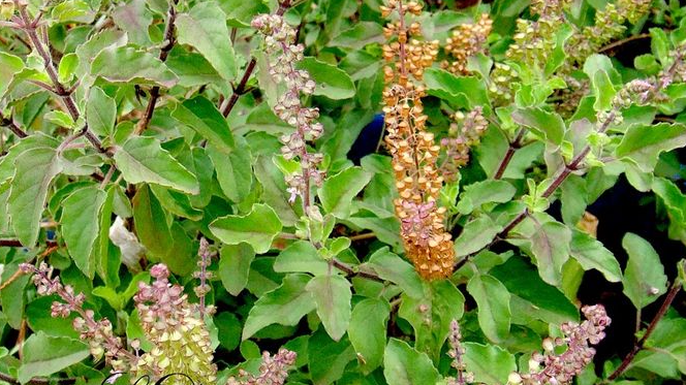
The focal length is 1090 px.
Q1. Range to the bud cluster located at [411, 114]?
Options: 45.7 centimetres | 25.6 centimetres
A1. 45.7 centimetres

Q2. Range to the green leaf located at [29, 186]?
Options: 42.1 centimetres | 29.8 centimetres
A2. 42.1 centimetres

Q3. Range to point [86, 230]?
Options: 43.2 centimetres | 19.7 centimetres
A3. 43.2 centimetres

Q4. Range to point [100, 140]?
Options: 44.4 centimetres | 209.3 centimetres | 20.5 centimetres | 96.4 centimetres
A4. 44.4 centimetres

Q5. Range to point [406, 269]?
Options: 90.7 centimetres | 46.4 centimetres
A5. 46.4 centimetres

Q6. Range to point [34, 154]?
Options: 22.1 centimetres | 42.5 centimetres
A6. 42.5 centimetres

